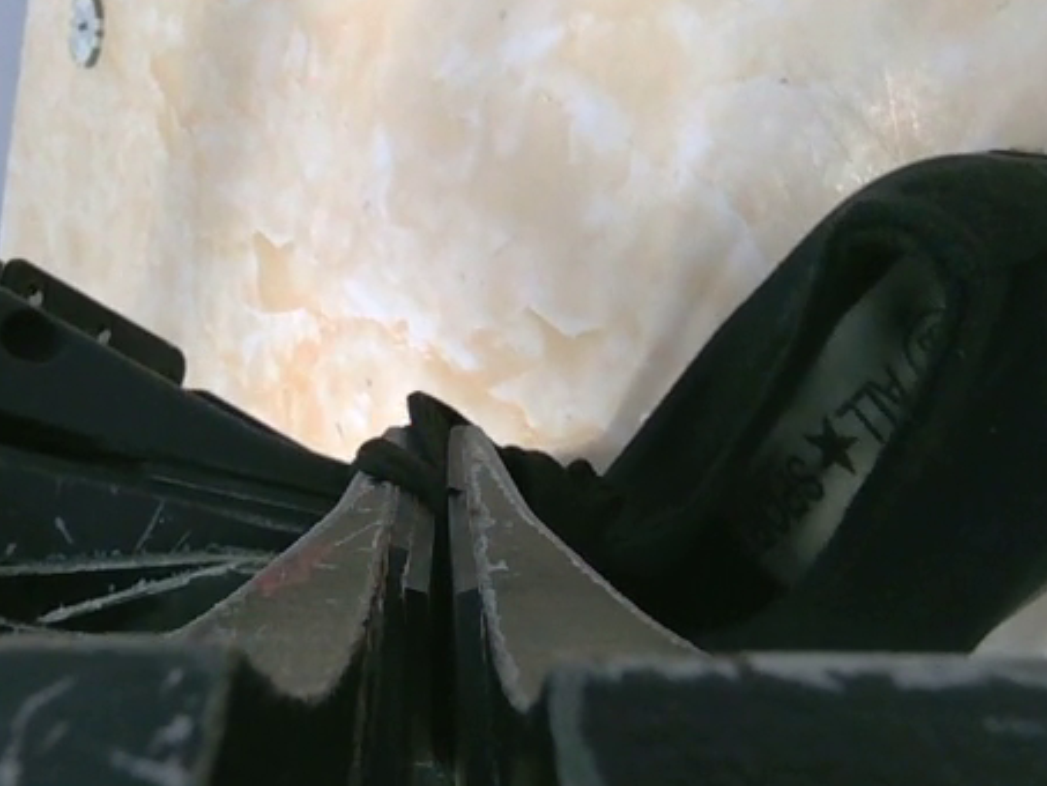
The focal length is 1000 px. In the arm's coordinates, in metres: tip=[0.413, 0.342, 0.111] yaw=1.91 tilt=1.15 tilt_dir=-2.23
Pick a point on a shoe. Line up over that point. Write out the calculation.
Shoe: at (944, 412)
Where the gripper would land: (662, 418)
Offset right in the picture: about 0.060 m
Offset up in the picture: about 0.007 m
Picture right, in the arm's axes = (cos(yaw), sin(yaw)) = (cos(1.91), sin(1.91)) = (-0.333, 0.943)
Picture up, in the arm's axes = (-sin(yaw), cos(yaw)) = (-0.943, -0.333)
Move = offset right * picture right + offset up * picture up = 0.060 * (-0.333, 0.943) + 0.007 * (-0.943, -0.333) = (-0.027, 0.054) m
New position = tip + move = (0.413, 0.342) + (-0.027, 0.054) = (0.386, 0.396) m
Distance to move = sqrt((-0.027)^2 + 0.054^2) = 0.060 m
Already lined up (within 0.02 m)? 0.060 >= 0.02, so no
